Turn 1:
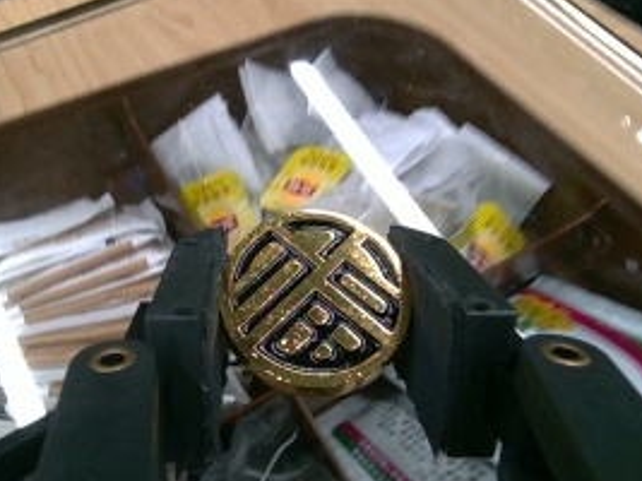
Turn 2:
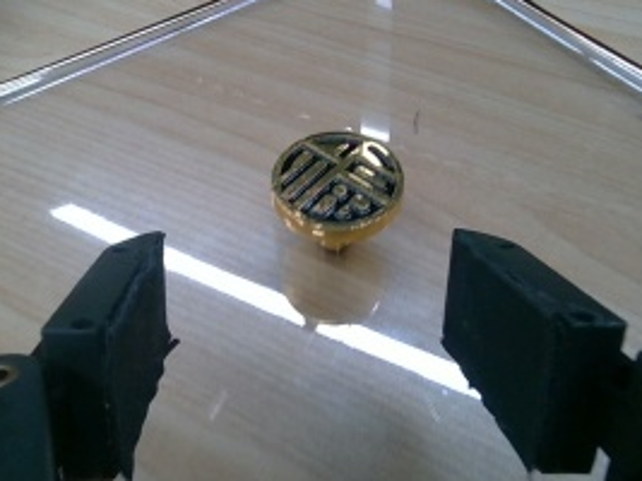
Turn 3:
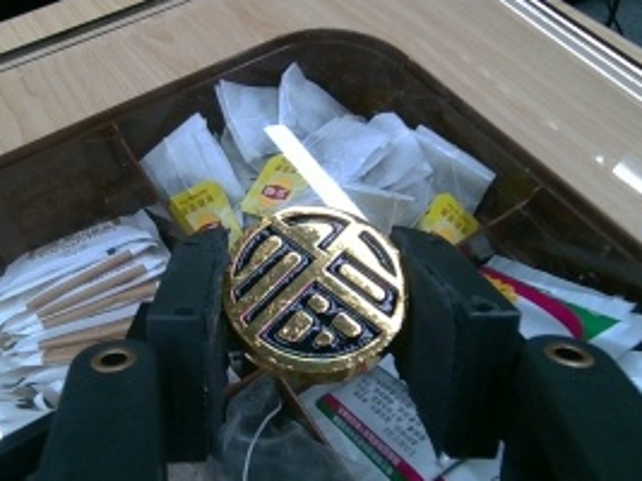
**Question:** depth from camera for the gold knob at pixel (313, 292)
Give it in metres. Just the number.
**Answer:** 0.092

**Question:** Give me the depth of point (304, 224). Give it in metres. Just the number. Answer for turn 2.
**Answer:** 0.125

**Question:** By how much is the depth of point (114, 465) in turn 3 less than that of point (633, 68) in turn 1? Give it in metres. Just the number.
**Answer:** 0.277

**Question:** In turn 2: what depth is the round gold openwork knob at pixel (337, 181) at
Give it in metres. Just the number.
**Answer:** 0.130

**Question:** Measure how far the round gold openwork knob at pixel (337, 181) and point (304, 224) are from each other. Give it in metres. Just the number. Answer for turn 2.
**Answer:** 0.014

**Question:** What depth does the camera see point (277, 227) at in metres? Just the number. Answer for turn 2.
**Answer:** 0.157

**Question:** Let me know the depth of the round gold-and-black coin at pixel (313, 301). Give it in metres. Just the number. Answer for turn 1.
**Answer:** 0.091

